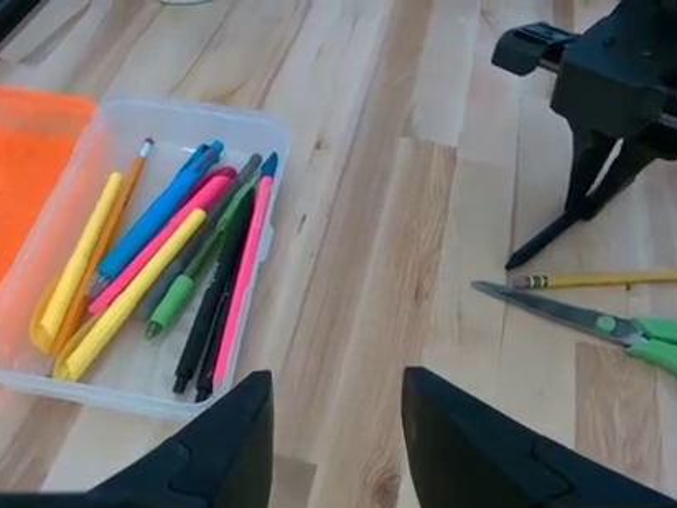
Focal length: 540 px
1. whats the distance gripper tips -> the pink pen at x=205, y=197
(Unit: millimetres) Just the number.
264
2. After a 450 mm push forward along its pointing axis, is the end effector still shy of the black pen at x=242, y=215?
nope
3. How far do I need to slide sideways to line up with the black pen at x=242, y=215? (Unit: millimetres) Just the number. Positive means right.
-45
